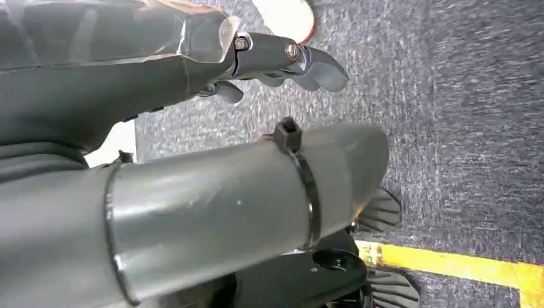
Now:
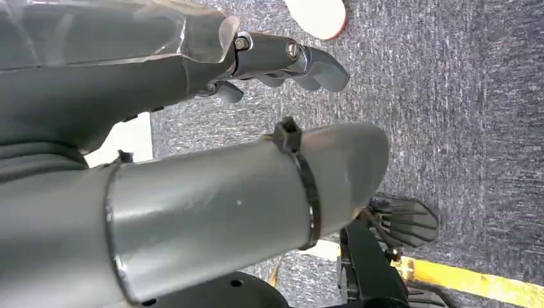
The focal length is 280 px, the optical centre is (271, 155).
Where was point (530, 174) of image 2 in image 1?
[475, 157]
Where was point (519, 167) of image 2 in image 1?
[466, 151]
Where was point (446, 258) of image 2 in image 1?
[409, 241]
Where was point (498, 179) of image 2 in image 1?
[450, 163]
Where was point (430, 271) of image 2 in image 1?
[396, 255]
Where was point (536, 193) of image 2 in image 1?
[482, 174]
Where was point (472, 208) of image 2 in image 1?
[430, 191]
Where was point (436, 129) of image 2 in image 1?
[396, 121]
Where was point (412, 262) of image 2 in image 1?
[380, 247]
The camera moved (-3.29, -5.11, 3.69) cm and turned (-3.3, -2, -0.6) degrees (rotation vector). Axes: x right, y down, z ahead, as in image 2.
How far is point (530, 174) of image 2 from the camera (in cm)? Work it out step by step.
Same point in image 1: (475, 157)
Lens distortion: small
Without the rotation = (475, 157) rotated by (3.3, 2, 0.6) degrees = (491, 143)
Shift in x = 491 - 530 = -39 px
Pixels from centre = 491 - 271 = 220 px
Depth = (focal length * move right - pixels from centre * move ahead) / shift = (280 * (-3.29) - 220 * 3.69) / (-39) = (-921.2 - 811.8) / (-39) = -1733 / (-39) = 44.4 cm
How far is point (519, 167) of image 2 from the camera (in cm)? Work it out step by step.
Same point in image 1: (466, 151)
Lens distortion: small
Without the rotation = (466, 151) rotated by (3.3, 2, 0.6) degrees = (481, 137)
Shift in x = 481 - 519 = -38 px
Pixels from centre = 481 - 271 = 210 px
Depth = (focal length * move right - pixels from centre * move ahead) / shift = (280 * (-3.29) - 210 * 3.69) / (-38) = (-921.2 - 774.9) / (-38) = -1696.1 / (-38) = 44.6 cm
